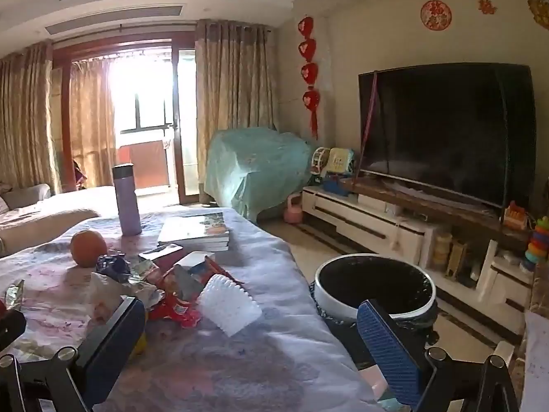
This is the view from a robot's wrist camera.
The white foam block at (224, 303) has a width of 8.4 cm.
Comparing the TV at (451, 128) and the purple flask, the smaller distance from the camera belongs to the purple flask.
